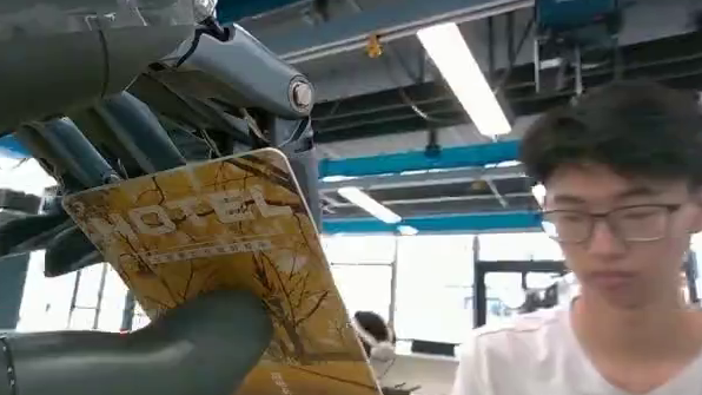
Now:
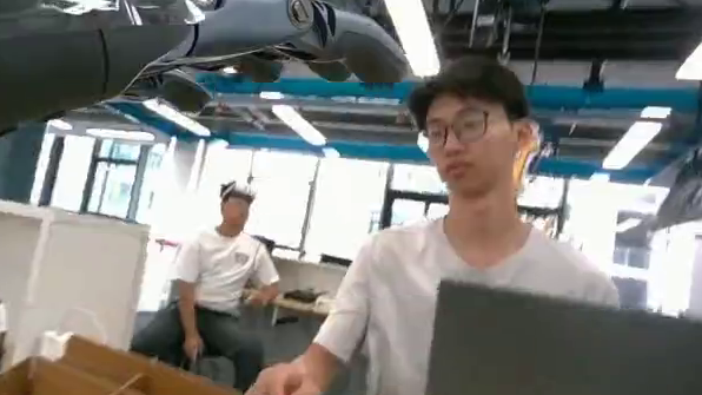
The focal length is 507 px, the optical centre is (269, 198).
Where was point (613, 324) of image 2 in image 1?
out of view
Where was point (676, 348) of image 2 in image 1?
out of view
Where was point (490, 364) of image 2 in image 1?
out of view
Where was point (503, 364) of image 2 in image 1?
out of view
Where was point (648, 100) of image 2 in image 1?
out of view
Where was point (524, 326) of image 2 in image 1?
out of view
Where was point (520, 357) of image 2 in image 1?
out of view
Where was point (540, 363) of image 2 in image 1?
out of view
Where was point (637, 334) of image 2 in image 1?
out of view
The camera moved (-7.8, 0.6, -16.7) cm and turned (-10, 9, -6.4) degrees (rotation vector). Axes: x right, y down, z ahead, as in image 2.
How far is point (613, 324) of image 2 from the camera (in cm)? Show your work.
In image 1: out of view, so can't triangulate
Estimated depth ~ 35.1 cm
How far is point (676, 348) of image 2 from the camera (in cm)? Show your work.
In image 1: out of view, so can't triangulate
Estimated depth ~ 33.6 cm
